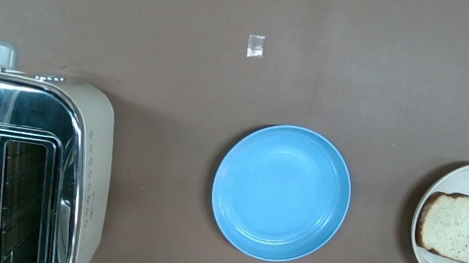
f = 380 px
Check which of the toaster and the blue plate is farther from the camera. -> the blue plate
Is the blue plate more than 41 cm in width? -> no
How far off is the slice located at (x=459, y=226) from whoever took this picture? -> around 57.4 cm
